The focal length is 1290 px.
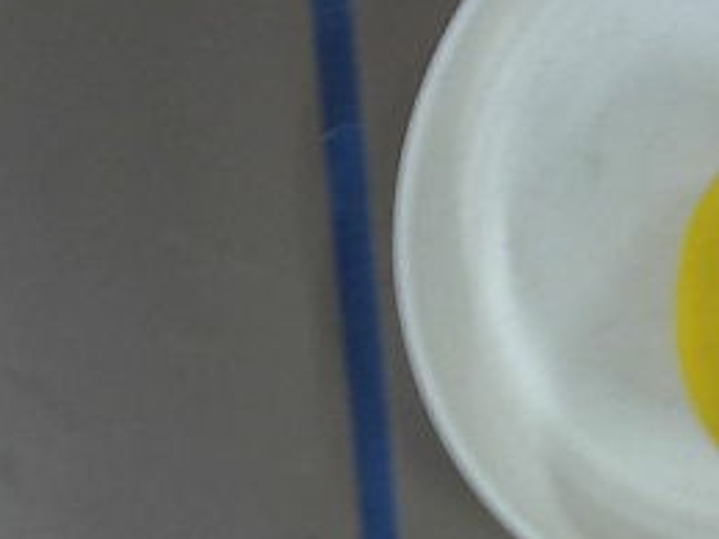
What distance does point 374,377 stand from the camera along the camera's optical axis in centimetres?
32.7

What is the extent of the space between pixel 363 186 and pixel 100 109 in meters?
0.067

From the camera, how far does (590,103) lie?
31.6 cm

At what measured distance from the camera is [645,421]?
0.324 m

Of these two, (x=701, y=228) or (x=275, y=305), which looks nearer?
(x=701, y=228)

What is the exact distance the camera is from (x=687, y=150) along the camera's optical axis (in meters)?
0.318

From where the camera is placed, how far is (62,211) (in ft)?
1.062

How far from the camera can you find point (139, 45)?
0.320 m

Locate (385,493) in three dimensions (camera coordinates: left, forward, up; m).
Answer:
(-0.007, 0.329, -0.058)

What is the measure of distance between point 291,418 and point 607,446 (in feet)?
0.265

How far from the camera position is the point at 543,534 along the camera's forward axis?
0.303m

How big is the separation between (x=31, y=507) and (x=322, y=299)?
0.301 feet

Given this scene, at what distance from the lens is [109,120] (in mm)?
322

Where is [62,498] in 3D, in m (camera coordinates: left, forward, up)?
(0.076, 0.330, -0.059)

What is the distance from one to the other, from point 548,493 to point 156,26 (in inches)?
5.88

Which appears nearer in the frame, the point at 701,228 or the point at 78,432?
the point at 701,228

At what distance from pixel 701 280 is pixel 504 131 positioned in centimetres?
6.2

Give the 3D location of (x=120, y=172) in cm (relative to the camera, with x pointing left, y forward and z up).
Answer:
(5.9, 32.3, 2.4)

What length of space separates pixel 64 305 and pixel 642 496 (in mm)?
154

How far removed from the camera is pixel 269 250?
324 mm
